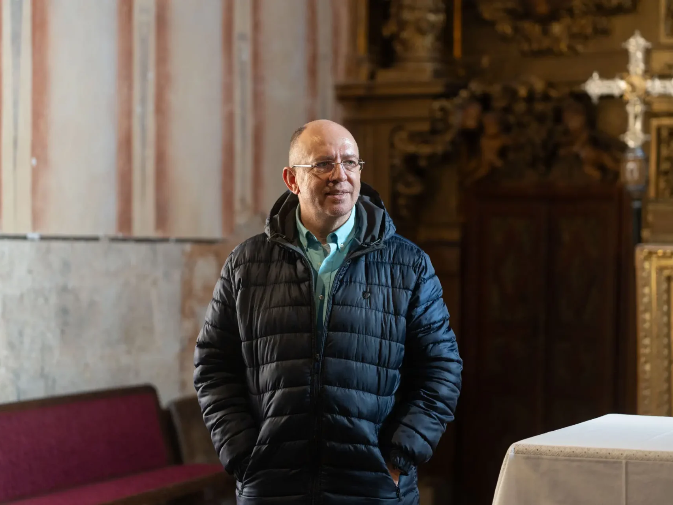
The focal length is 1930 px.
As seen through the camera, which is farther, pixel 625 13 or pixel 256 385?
pixel 625 13

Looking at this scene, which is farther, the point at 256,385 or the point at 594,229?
the point at 594,229

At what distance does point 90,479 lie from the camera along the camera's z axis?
8.52 m

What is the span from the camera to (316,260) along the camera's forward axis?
18.0ft

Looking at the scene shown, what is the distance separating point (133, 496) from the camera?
7.89 metres

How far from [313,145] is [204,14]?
5.32m

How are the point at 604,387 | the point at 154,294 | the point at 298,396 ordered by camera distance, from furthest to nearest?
the point at 604,387 > the point at 154,294 > the point at 298,396

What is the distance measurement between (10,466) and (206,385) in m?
2.53

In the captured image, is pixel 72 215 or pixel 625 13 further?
pixel 625 13

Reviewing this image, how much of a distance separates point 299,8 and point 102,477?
442 centimetres

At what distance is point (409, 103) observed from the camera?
12.3 m

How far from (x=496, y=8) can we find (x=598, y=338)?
2246 mm

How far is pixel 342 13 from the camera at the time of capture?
1264 centimetres

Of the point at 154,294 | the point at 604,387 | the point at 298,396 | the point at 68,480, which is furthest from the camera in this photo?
the point at 604,387

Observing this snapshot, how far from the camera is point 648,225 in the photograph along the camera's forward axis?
460 inches

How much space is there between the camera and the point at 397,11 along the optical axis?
1239 cm

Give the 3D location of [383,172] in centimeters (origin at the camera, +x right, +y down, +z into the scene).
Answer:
(30, -51, 1242)

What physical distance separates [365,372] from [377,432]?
0.19m

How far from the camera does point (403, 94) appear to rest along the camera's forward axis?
12.2 meters

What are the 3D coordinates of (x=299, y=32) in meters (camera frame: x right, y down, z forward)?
(-0.23, -1.39, 12.16)

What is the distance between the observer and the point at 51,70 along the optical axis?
8.66 m

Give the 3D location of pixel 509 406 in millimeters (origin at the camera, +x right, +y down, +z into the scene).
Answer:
(1119, 994, 12491)

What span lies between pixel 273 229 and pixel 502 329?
282 inches
